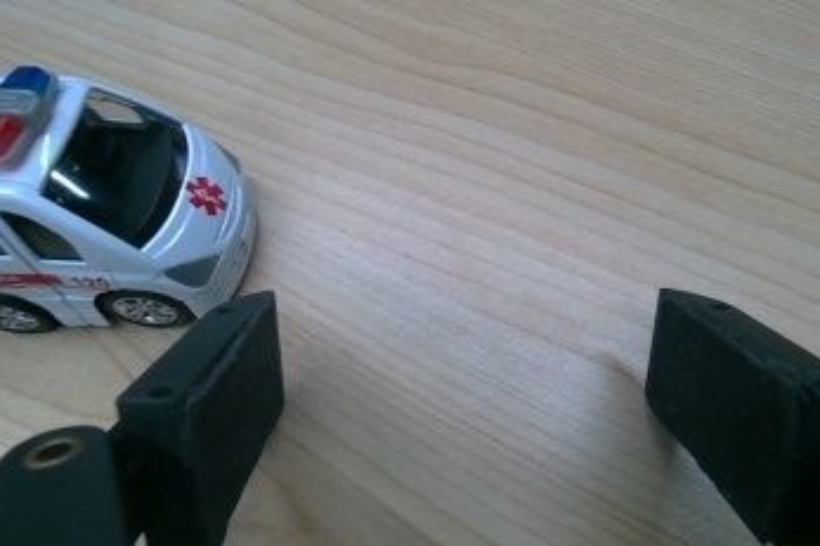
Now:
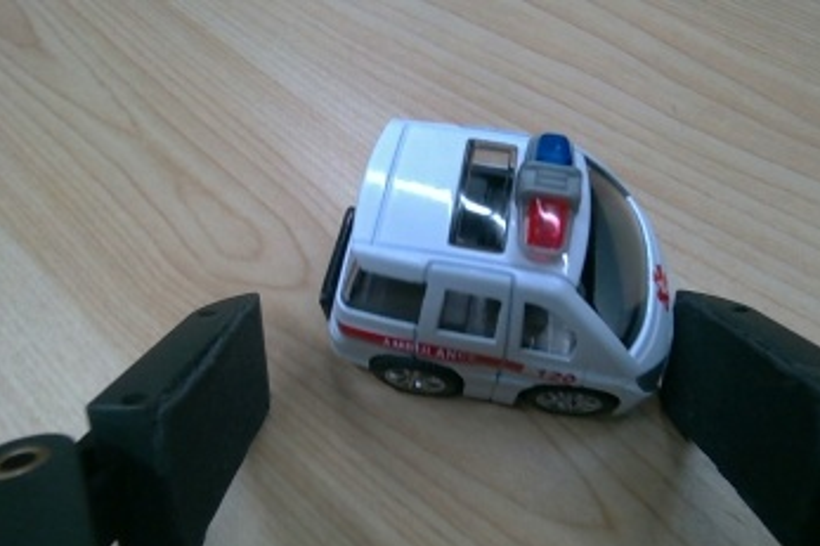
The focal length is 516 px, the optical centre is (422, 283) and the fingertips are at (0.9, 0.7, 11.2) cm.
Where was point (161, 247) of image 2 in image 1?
out of view
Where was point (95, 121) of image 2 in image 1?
out of view
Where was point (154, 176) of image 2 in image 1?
out of view
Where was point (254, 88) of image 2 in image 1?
out of view
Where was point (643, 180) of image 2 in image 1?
[249, 122]
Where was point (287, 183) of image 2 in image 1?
out of view
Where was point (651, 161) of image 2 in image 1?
[261, 105]
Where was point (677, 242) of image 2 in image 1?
[266, 169]
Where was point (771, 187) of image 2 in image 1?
[364, 112]
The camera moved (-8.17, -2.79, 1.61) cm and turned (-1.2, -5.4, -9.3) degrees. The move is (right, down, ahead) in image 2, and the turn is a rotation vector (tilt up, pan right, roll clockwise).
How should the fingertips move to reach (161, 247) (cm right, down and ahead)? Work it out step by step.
Match in image 1: out of view, so can't triangulate
Depth by eye ≈ 11.8 cm
Right of the camera = (x − centre x) × depth / focal length = (161 − 422) × 11.8 / 516 = -6.0 cm
Down from the camera = (y − centre y) × depth / focal length = (247 − 283) × 11.8 / 516 = -0.8 cm
Offset = (right, down, depth) − fingertips = (-6.0, -0.8, 11.8) − (0.9, 0.7, 11.2) = (-6.9, -1.5, 0.6) cm
Between the fingers? no
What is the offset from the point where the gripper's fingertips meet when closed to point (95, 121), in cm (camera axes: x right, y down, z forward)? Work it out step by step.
Match in image 1: out of view, so can't triangulate
Depth by eye ≈ 13.7 cm
Right of the camera = (x − centre x) × depth / focal length = (95 − 422) × 13.7 / 516 = -8.7 cm
Down from the camera = (y − centre y) × depth / focal length = (121 − 283) × 13.7 / 516 = -4.3 cm
Offset = (right, down, depth) − fingertips = (-8.7, -4.3, 13.7) − (0.9, 0.7, 11.2) = (-9.6, -5.0, 2.5) cm
Between the fingers? no
